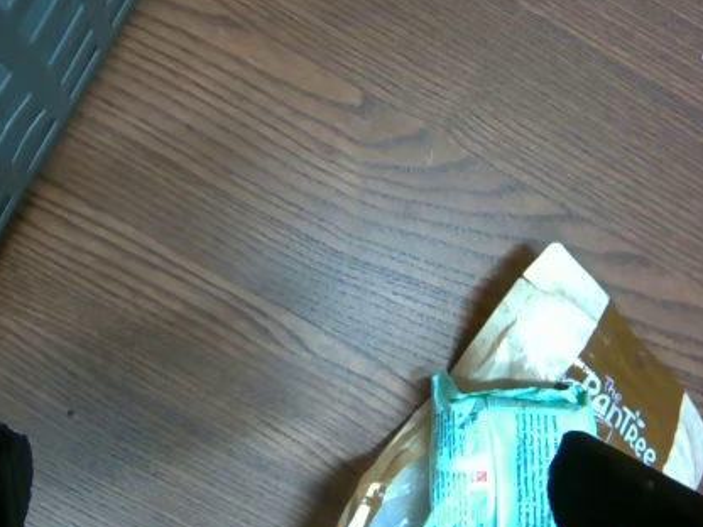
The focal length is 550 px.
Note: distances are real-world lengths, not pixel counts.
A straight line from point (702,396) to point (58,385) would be 352 millimetres long.
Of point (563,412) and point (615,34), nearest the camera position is point (563,412).
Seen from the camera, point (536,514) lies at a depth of 257 millimetres.
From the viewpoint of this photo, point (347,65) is 294 millimetres away.
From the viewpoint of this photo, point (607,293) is 322 millimetres away.
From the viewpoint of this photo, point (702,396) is 334 millimetres away.
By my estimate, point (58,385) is 260 millimetres from the camera.
